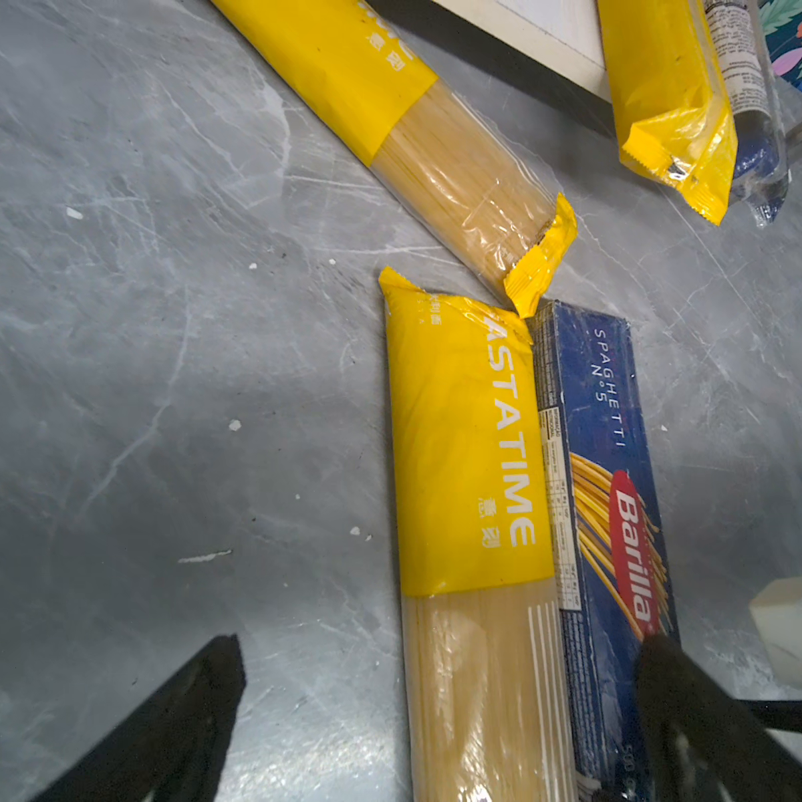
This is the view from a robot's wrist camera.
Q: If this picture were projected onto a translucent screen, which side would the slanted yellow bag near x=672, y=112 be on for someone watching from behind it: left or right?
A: left
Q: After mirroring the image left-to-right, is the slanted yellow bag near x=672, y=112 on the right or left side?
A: left
